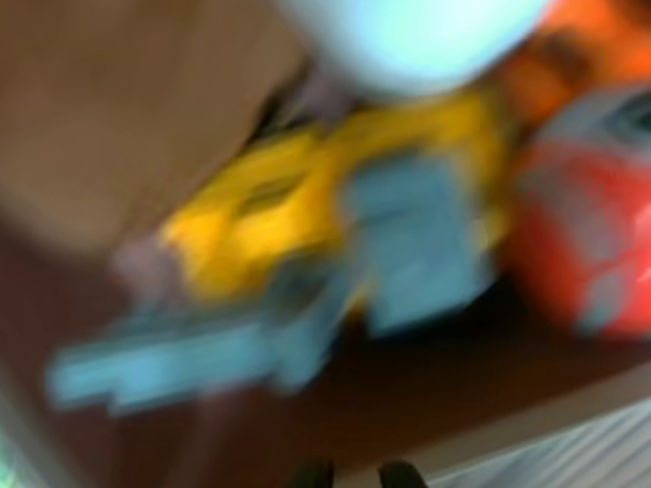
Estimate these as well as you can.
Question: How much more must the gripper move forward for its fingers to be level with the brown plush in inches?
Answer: 2.5 inches

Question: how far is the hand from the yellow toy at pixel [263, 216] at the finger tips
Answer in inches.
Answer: 3.0 inches

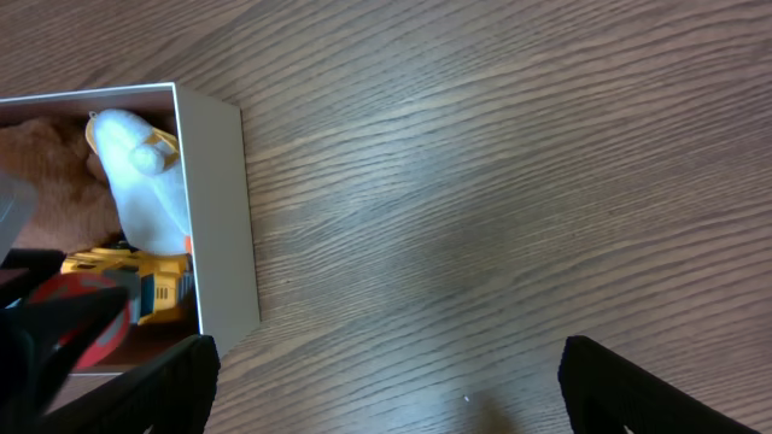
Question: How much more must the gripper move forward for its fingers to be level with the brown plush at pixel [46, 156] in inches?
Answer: 8.1 inches

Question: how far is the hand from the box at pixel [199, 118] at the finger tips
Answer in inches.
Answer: 9.4 inches

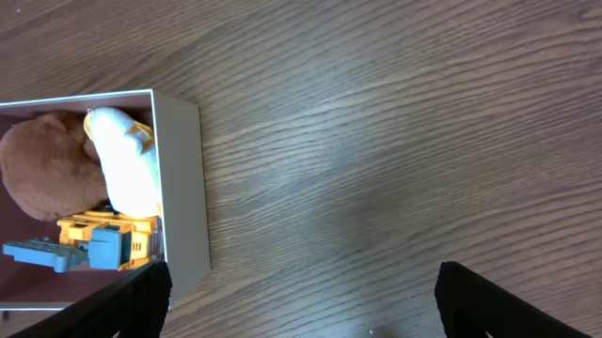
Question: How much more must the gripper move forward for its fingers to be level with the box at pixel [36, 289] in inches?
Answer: 6.4 inches

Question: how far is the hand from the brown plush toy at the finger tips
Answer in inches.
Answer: 12.1 inches

